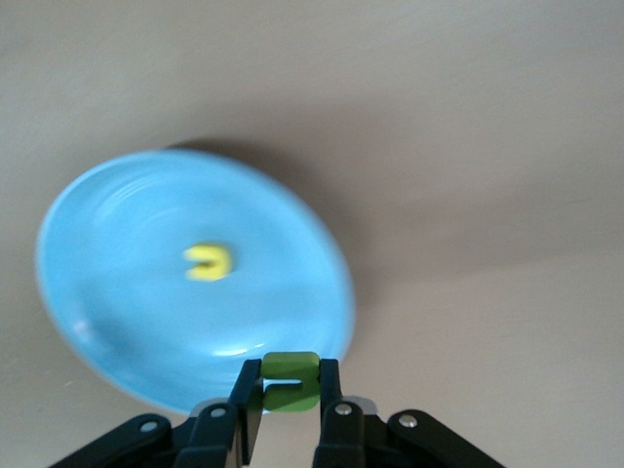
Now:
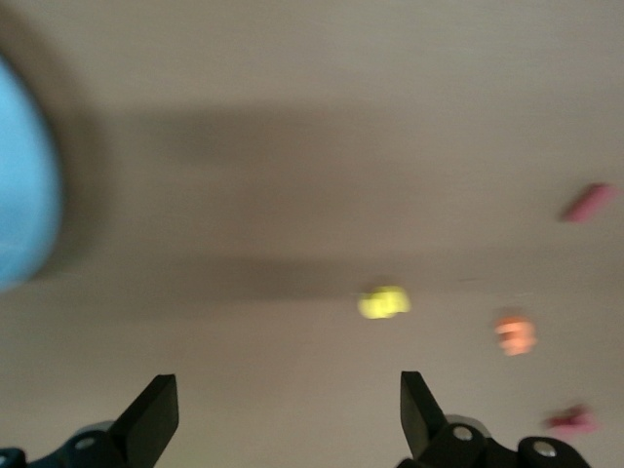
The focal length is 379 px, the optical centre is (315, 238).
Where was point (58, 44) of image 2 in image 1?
[336, 178]
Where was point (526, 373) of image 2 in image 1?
out of view
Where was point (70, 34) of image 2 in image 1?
[349, 167]
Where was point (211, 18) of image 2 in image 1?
[489, 122]
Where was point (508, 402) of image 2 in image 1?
out of view
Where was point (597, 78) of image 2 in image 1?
out of view
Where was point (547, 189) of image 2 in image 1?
out of view
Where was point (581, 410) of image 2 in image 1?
out of view
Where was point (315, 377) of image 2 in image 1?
[583, 435]
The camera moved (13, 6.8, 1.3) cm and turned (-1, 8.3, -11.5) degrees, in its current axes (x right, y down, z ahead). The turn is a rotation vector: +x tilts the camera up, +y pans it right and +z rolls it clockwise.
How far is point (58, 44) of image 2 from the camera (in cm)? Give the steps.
Match in image 1: (336, 178)
Lens distortion: small
With the camera's turn undone = (336, 178) rotated by (1, -8.3, 11.5) degrees = (294, 171)
Disparity in x = 294 - 58 = 236 px
Pixels from centre = 294 - 315 = -21 px
Depth = (focal length * move right - pixels from centre * move ahead) / disparity = (379 * 13 - (-21) * 1.3) / 236 = (4927 - (-27.3)) / 236 = 4954.3 / 236 = 21.0 cm
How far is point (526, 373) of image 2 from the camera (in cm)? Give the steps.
Match in image 1: out of view, so can't triangulate
Depth: about 29.5 cm
